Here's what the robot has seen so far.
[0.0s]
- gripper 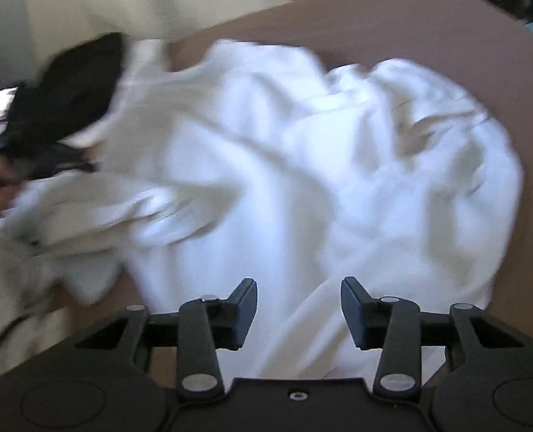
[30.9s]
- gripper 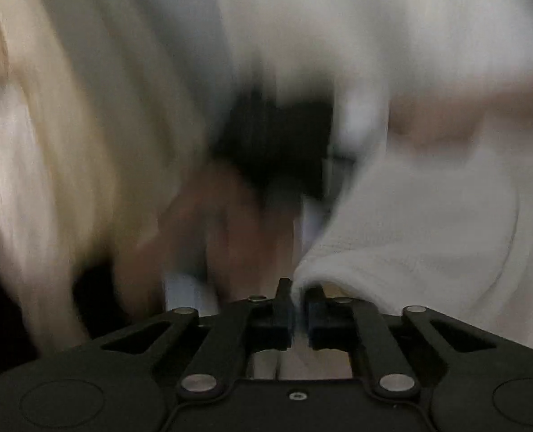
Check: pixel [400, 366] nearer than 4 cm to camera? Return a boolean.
false
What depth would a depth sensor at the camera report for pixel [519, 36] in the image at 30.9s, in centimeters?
Maybe 46.0 cm.
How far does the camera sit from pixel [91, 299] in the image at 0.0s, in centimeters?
37.7 cm, roughly.
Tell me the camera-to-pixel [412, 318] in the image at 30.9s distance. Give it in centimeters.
8.1 cm.
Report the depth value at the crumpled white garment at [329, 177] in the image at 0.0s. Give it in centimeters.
The camera is 35.9 cm from the crumpled white garment at [329, 177] in the image at 0.0s.
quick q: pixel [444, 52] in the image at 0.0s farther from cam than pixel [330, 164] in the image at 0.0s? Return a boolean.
true
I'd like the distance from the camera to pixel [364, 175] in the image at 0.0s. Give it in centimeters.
Pixel [364, 175] in the image at 0.0s sits about 34.4 cm away.
